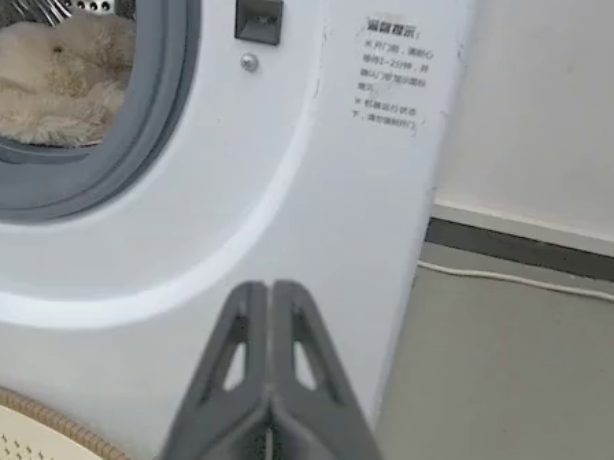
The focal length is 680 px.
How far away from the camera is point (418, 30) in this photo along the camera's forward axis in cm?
31.4

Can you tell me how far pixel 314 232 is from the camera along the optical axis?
1.252 feet

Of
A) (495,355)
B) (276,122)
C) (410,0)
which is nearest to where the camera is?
(410,0)

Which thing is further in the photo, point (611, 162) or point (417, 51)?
point (611, 162)

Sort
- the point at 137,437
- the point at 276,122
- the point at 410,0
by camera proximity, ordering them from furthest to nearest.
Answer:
the point at 137,437, the point at 276,122, the point at 410,0

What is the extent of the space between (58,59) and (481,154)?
1.808ft

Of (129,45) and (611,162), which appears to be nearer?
(129,45)

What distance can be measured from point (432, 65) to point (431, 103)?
0.018 meters

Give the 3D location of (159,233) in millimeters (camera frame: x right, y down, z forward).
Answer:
(-97, 1, 439)

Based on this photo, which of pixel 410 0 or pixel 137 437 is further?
pixel 137 437

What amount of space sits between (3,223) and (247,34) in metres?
0.245

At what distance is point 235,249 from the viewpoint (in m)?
0.413

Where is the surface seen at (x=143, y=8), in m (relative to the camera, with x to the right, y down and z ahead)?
(-0.085, -0.113, 0.359)

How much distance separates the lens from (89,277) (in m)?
0.477

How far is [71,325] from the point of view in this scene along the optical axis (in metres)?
0.484

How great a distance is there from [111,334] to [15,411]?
0.150 meters

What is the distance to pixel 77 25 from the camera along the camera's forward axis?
58.9 centimetres

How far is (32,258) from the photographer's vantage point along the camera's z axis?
485 millimetres

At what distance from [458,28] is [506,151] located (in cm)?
62.0

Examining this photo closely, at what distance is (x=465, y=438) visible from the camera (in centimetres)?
74.5

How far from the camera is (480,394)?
0.796 meters

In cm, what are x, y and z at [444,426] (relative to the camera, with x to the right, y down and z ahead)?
(15.4, 22.1, 75.7)

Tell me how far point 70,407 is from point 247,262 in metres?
0.246
